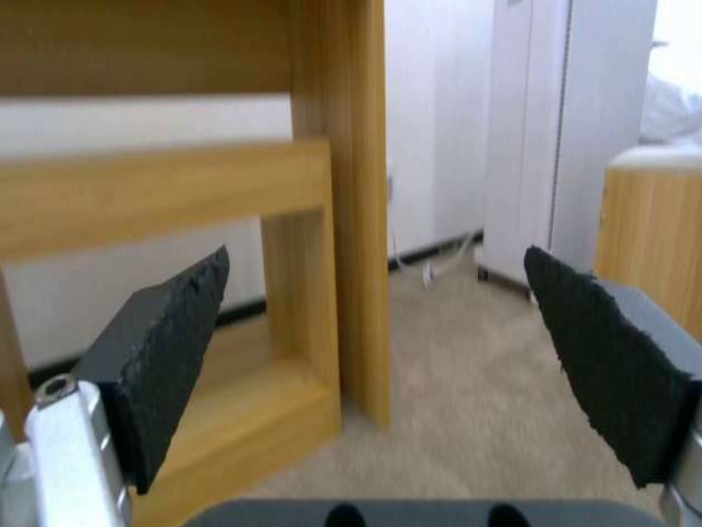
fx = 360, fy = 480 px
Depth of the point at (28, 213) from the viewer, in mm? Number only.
457
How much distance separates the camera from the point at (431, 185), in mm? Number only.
1741
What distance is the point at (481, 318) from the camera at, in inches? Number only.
49.1
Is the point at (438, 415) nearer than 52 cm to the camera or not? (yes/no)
no
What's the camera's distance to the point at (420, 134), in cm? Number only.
165.0
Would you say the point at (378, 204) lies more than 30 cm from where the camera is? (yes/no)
yes
